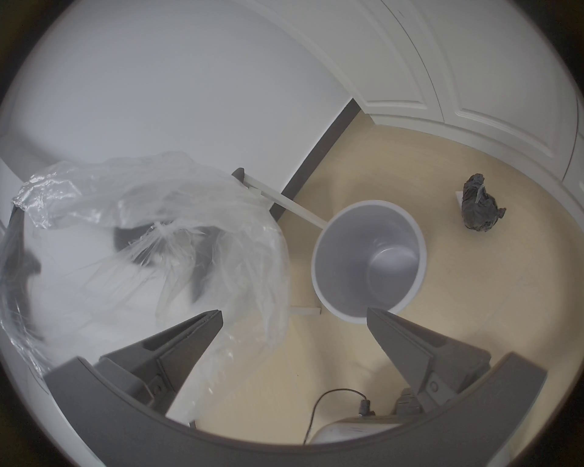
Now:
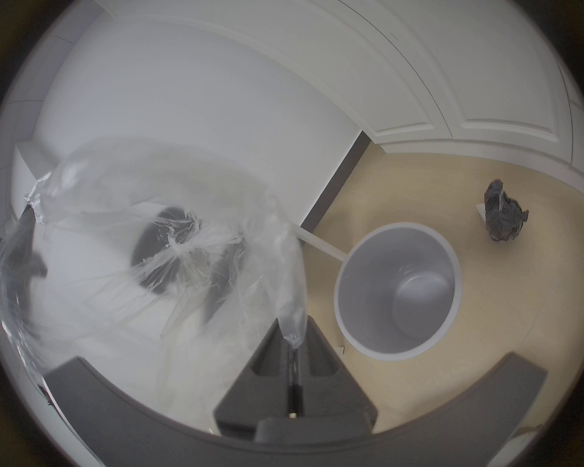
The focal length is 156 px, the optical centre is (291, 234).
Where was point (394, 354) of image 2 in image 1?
[361, 318]
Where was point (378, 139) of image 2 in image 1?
[369, 109]
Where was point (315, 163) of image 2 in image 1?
[301, 127]
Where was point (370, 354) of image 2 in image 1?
[341, 316]
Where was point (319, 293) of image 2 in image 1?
[298, 257]
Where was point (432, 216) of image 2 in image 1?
[411, 194]
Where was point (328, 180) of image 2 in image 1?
[313, 145]
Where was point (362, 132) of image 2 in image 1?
[353, 100]
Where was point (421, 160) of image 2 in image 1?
[409, 138]
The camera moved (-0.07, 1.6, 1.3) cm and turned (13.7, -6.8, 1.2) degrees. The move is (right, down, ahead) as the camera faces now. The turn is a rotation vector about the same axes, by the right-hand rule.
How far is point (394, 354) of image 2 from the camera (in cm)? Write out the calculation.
Match in image 1: (361, 318)
Lens distortion: too large to triangulate
Estimated depth ≈ 15.9 cm
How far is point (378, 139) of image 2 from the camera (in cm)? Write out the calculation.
Match in image 1: (369, 109)
Lens distortion: too large to triangulate
Estimated depth ≈ 60.2 cm
